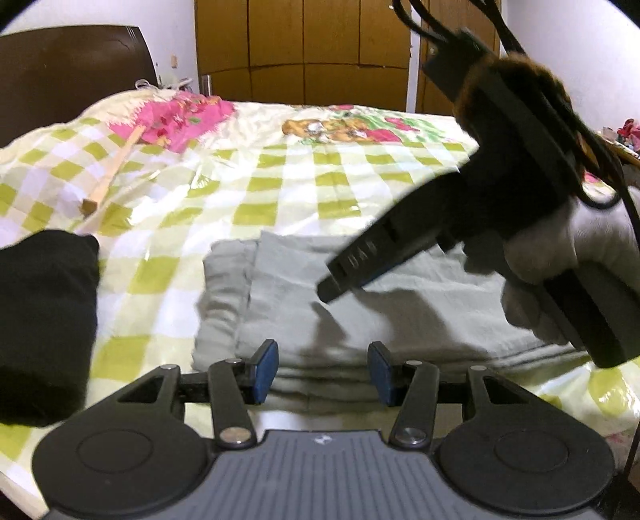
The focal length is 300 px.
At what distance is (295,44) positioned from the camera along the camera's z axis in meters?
1.740

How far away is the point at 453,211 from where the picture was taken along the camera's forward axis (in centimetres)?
11.4

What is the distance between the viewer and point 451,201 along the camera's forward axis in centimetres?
11.4

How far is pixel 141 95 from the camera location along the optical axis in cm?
75.5

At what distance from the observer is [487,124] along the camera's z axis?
9.1 centimetres

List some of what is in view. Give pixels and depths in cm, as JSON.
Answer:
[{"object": "grey pants", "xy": [360, 320], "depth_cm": 22.2}]

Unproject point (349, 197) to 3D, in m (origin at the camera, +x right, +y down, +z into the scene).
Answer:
(0.040, -0.119, 0.427)

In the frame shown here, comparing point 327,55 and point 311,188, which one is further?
point 327,55

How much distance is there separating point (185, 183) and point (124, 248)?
17.6 centimetres

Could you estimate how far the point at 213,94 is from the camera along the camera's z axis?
1.945 meters

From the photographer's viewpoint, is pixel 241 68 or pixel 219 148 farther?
pixel 241 68

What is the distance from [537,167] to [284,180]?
442mm

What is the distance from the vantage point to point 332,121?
0.872 m

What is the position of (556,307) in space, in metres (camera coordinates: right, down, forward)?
(0.109, 0.013, 0.108)

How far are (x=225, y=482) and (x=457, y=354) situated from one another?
18.2 centimetres

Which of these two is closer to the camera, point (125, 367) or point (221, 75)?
point (125, 367)

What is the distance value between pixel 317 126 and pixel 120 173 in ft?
1.880

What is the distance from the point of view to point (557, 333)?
4.59 inches
